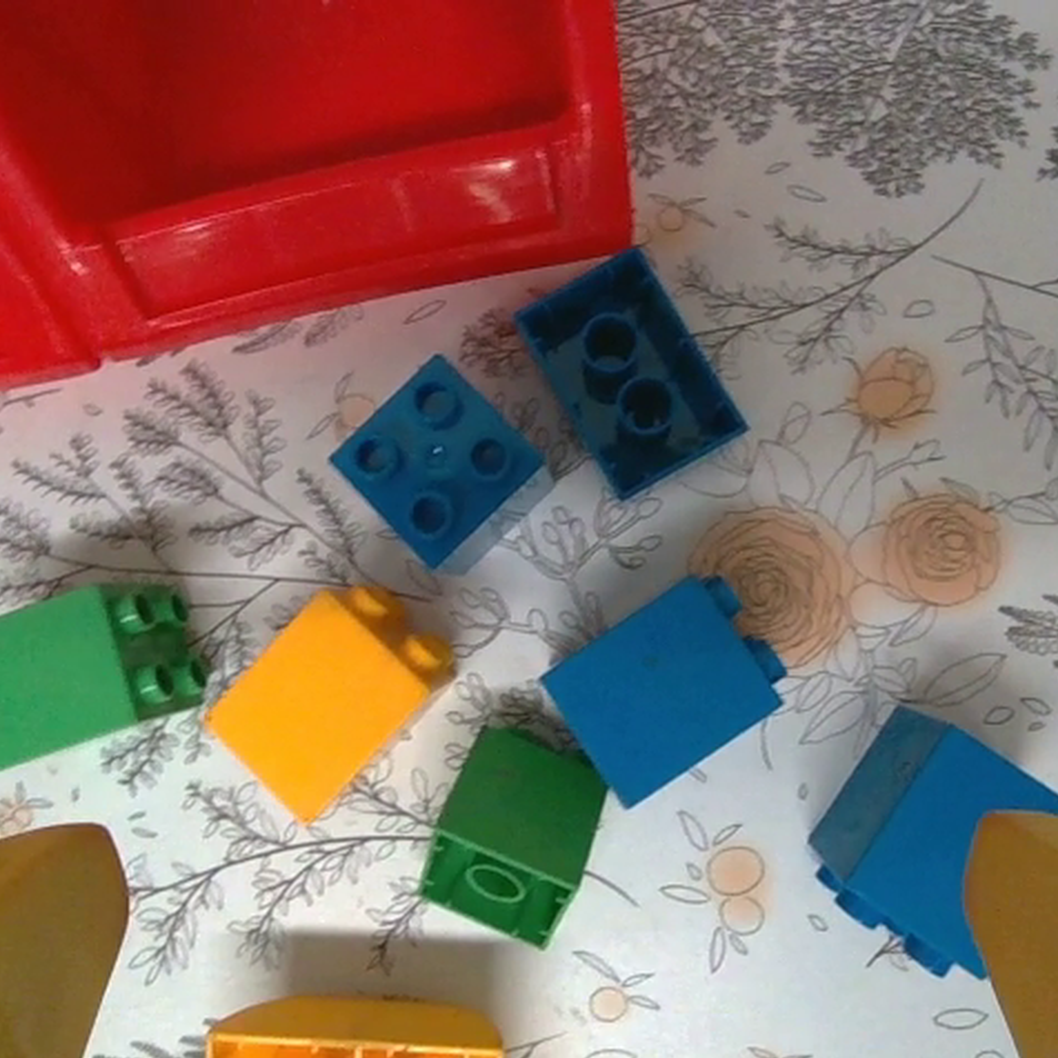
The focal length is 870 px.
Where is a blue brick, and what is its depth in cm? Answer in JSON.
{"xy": [641, 390], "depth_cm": 19.2}
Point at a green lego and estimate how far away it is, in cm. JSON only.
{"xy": [81, 665], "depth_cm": 18.2}
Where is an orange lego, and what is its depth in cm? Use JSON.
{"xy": [343, 676], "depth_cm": 17.8}
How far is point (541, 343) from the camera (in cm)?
19.3
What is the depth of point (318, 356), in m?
0.217
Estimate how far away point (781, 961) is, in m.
0.197
